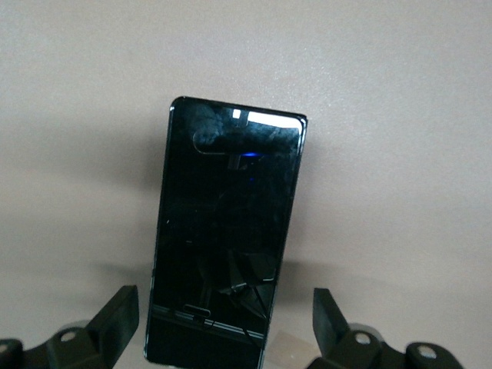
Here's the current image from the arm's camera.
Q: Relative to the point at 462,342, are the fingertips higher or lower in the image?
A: higher
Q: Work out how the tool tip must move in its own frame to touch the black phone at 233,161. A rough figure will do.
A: right 3 mm, up 73 mm and back 7 mm
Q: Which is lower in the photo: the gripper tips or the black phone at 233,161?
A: the gripper tips
